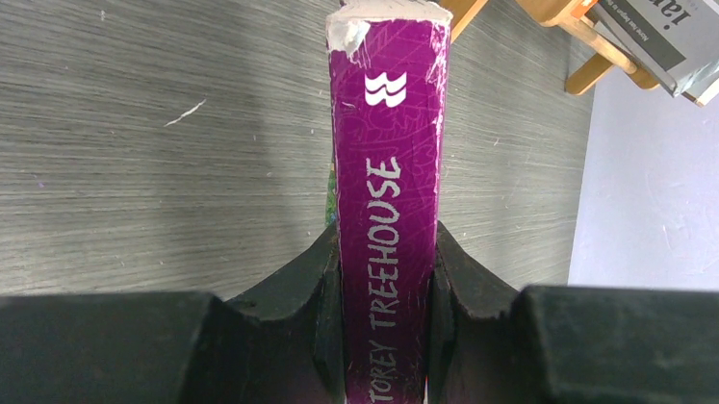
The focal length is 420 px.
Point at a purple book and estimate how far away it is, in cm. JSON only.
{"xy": [388, 34], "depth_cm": 7.5}
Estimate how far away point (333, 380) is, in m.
0.092
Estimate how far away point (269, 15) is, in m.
0.249
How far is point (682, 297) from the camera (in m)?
0.034
